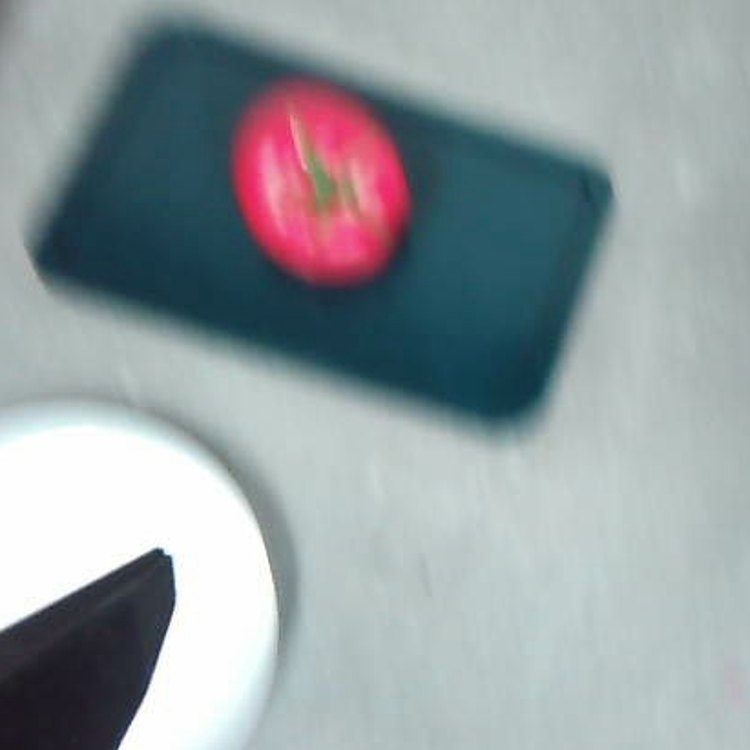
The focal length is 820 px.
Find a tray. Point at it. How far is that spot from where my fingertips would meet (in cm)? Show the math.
Where the fingertips would meet: at (482, 572), depth ~ 12.3 cm
Tray: at (480, 289), depth ~ 42.6 cm
Ahead = object depth - fingertip depth = 42.6 - 12.3 = 30.3 cm
Right of the fingertips ~ 0.1 cm
Down from the fingertips ~ -7.4 cm
Total distance = sqrt(ahead**2 + right**2 + down**2) = sqrt(30.3**2 + 0.1**2 + (-7.4)**2) = 31.2 cm
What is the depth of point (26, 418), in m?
0.388
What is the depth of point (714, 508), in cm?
42.5
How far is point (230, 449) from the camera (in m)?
0.402
